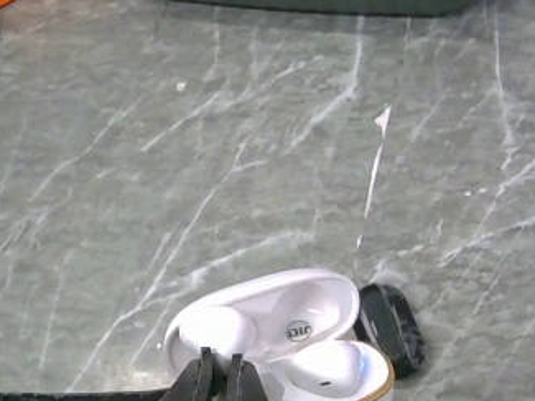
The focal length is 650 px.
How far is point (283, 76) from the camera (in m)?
0.54
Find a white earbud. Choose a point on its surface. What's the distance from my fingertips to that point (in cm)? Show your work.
Where the fingertips would meet: at (220, 377), depth ≈ 14.9 cm
White earbud: at (328, 367), depth ≈ 16.5 cm
Ahead = object depth - fingertip depth = 16.5 - 14.9 = 1.6 cm
Right of the fingertips ≈ 2.7 cm
Down from the fingertips ≈ -0.1 cm
Distance = sqrt(ahead^2 + right^2 + down^2) = sqrt(1.6^2 + 2.7^2 + (-0.1)^2) = 3.1 cm
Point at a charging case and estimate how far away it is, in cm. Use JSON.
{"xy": [303, 308], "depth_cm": 17.9}
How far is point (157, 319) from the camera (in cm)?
48.2
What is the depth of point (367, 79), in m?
0.52
